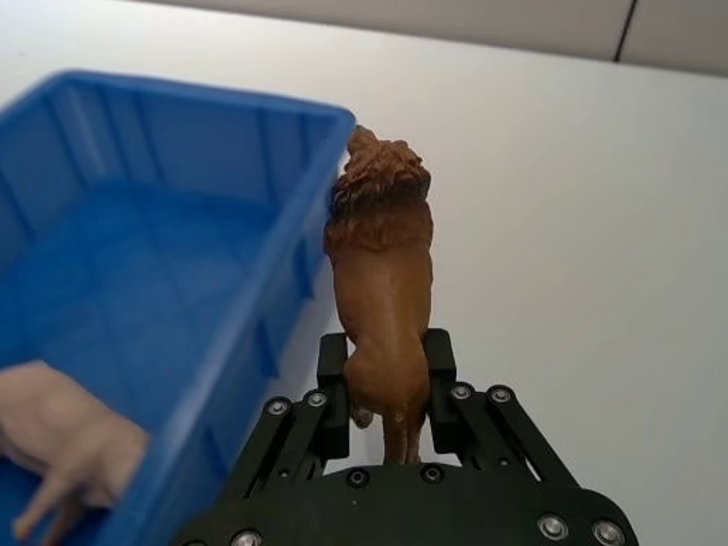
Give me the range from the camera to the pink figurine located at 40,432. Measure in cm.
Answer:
about 19.0 cm
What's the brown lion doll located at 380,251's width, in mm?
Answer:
about 28 mm
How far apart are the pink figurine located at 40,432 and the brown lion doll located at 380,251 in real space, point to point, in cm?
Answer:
about 13.5 cm
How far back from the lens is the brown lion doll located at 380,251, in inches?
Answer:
about 6.5 in
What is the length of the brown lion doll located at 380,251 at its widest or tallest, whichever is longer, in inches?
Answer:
about 3.1 in
